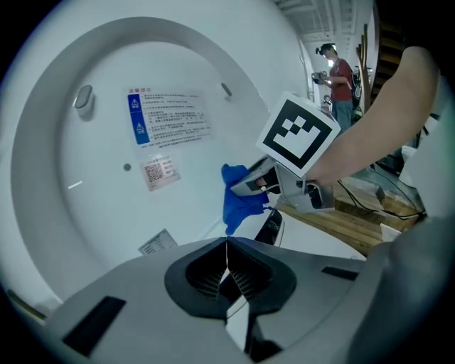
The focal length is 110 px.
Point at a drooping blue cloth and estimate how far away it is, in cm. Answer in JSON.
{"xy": [237, 209], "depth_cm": 21.8}
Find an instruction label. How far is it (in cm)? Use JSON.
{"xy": [165, 119], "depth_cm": 13.9}
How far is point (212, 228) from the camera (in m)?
0.210
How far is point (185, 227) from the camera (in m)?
0.167
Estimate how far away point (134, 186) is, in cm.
11.3
